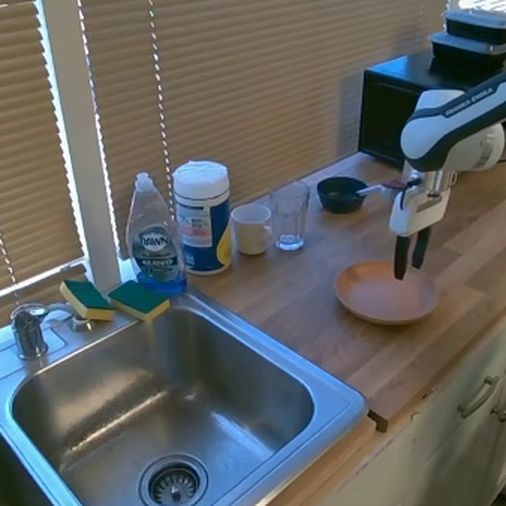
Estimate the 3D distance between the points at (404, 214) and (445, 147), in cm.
16.5
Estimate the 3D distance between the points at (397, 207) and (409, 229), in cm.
4.6
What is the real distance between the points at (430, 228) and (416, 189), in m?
0.125
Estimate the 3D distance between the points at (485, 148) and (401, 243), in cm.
22.6
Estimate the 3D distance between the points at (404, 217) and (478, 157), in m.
0.155
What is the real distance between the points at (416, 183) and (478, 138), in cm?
14.4
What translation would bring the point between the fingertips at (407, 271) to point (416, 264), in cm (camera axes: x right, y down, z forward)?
2.5, -1.3, 2.9
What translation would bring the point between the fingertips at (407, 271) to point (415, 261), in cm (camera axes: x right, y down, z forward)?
2.3, -1.9, 3.0
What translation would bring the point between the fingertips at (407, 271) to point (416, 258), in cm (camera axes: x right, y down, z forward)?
2.5, -2.5, 2.7
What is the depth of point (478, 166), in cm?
98.8
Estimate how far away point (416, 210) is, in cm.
107.0
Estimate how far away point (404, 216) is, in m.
1.040
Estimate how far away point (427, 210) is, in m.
1.108
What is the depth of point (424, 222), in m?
1.110
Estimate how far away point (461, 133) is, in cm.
88.2
